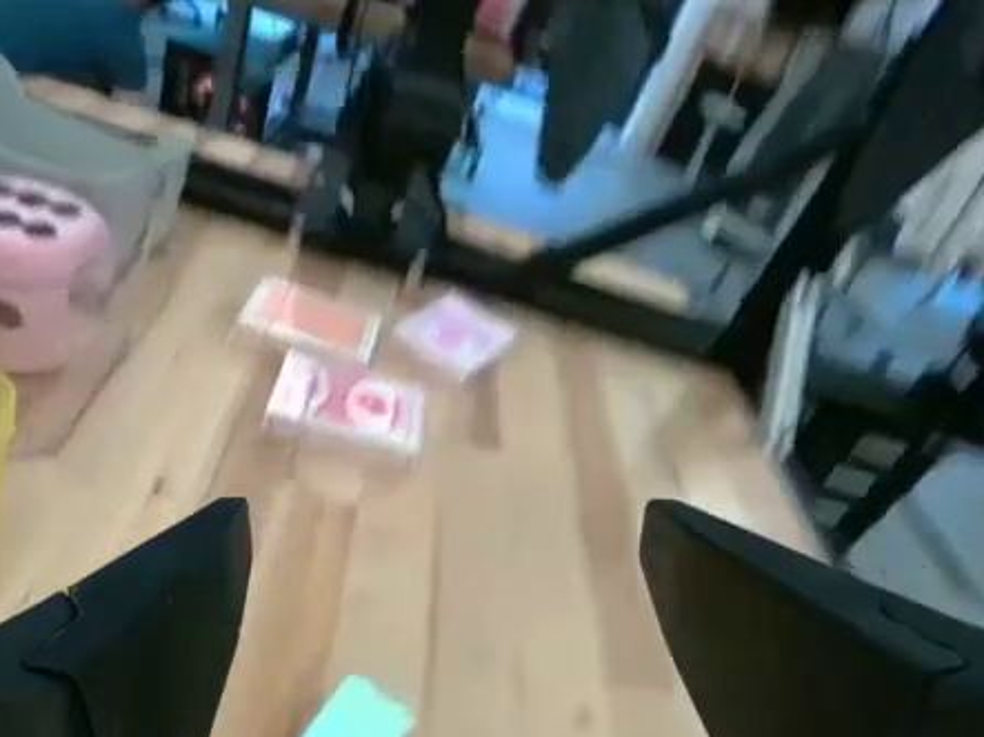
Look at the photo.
Relative to where the gripper currently aims, the pink die at (12, 243) lies 0.197 m left and 0.011 m up.
The along-axis distance from the fingertips to the pink die at (12, 243) works out to 0.258 m.
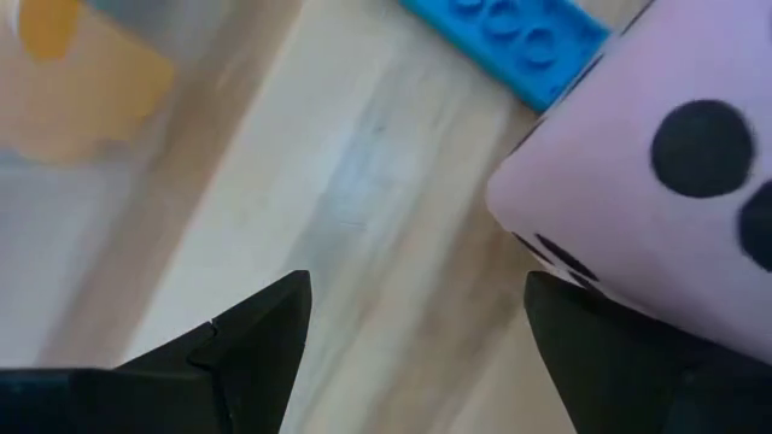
Relative to where the gripper currently aims, the blue block at (532, 40) lies 0.041 m right and 0.068 m up.
The along-axis distance from the fingertips to the blue block at (532, 40) works out to 0.054 m.
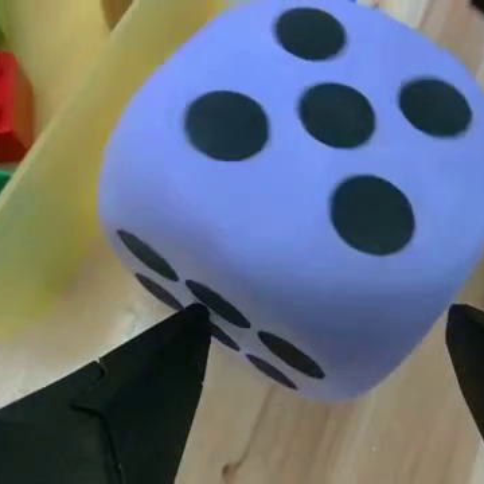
Relative to where the gripper currently aims, the yellow tray at (14, 269) lies 0.081 m left and 0.012 m up.
